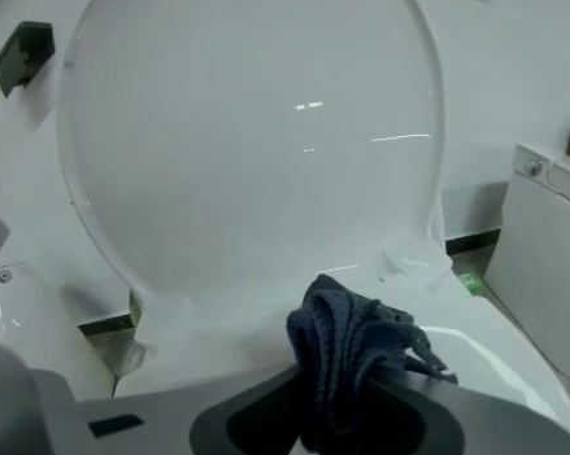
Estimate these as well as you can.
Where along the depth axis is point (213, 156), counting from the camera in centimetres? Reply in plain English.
Point (213, 156) sits about 15.9 centimeters away.
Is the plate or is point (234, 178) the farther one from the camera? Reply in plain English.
I don't see the plate anywhere in the frame.
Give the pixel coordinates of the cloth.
(344, 357)
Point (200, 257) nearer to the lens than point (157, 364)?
no
